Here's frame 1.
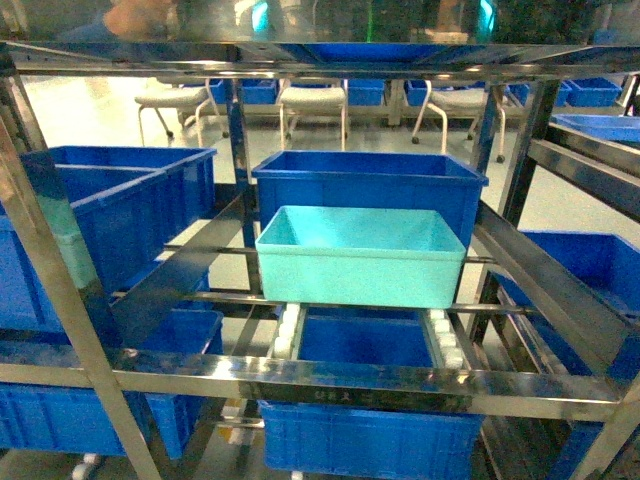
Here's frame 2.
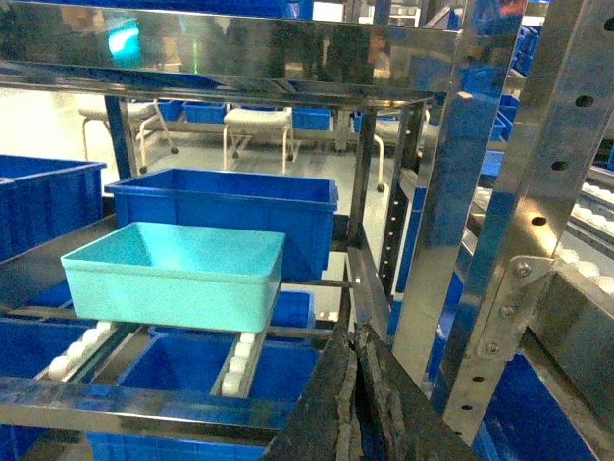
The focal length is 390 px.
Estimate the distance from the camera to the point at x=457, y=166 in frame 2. Maybe 31.1 centimeters.
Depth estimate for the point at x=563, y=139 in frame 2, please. Estimated at 29.7 centimeters.
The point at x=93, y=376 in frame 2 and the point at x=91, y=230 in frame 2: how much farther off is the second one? 36.4 centimeters.
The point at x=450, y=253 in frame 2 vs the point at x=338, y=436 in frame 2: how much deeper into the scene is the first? Estimated 27.3 centimeters.
